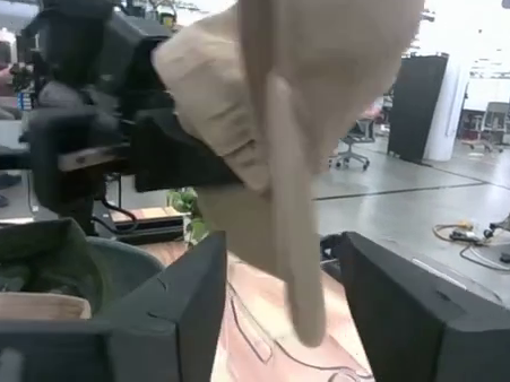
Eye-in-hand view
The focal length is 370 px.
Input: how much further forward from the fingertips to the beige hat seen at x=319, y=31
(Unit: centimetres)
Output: 4.2 centimeters
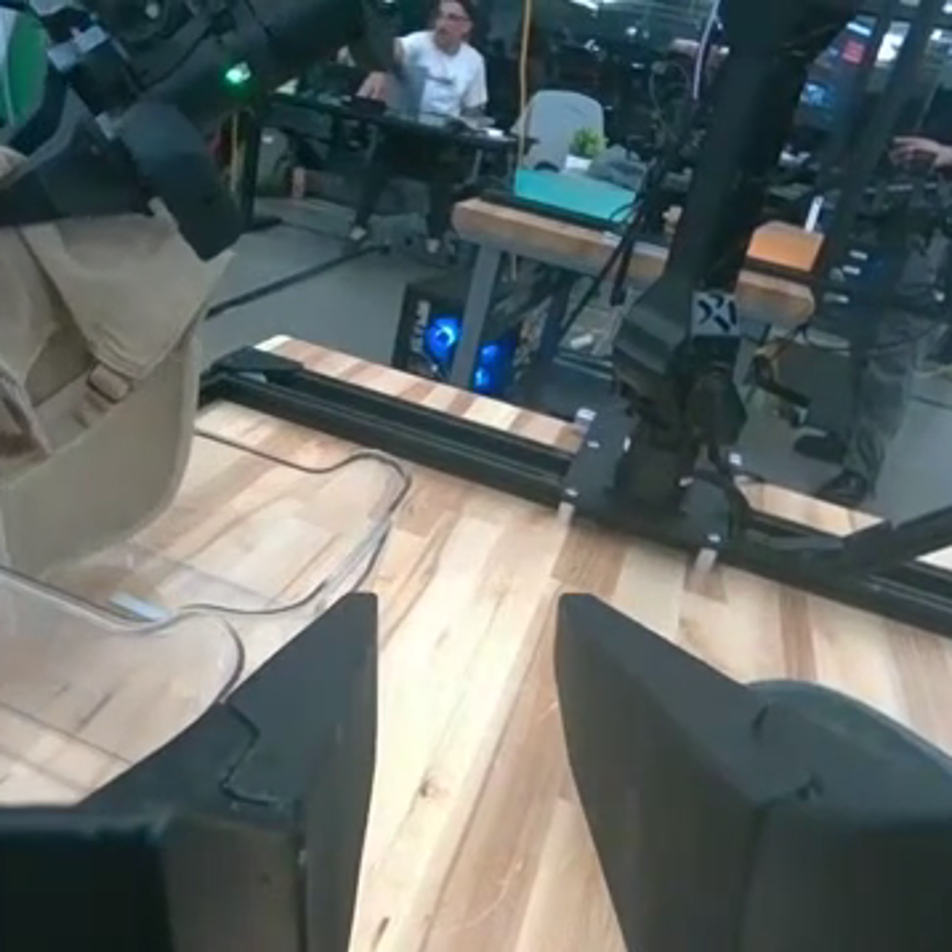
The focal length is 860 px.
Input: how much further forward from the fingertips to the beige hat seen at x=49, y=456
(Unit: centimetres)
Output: 28.7 centimeters
